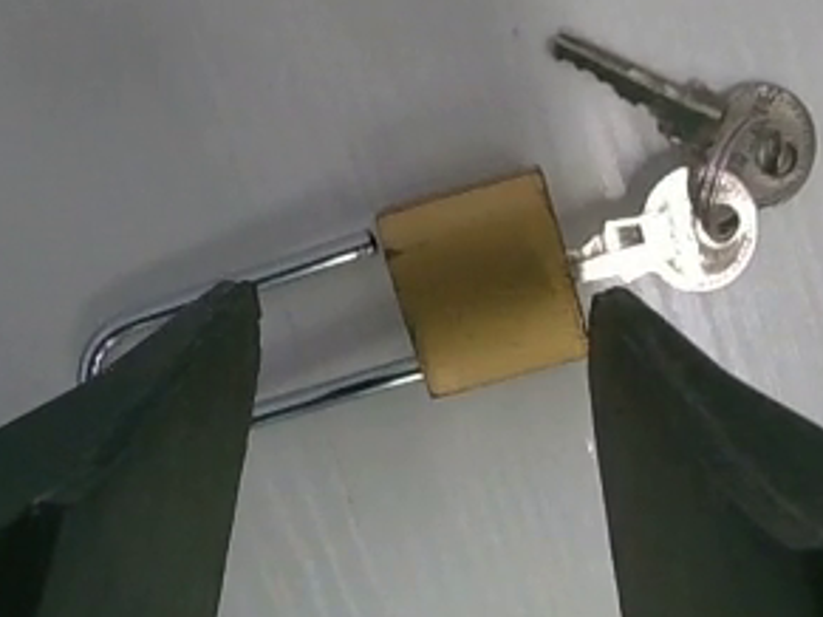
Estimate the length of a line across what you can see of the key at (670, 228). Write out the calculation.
True size ≈ 2.5 cm
Edge pixels: (602, 224), (755, 233)
Size in pixels = √((755 − 602)² + (233 − 224)²) = 153 px
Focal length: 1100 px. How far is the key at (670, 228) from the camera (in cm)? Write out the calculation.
Distance = focal length × true size ÷ size in pixels = 1100 × 2.5 ÷ 153 = 18.0 cm
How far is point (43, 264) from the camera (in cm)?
17.2
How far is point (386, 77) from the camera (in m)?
0.169
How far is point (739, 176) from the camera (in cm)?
17.2
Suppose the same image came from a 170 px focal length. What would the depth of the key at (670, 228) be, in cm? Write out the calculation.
Distance = focal length × true size ÷ size in pixels = 170 × 2.5 ÷ 153 = 2.8 cm
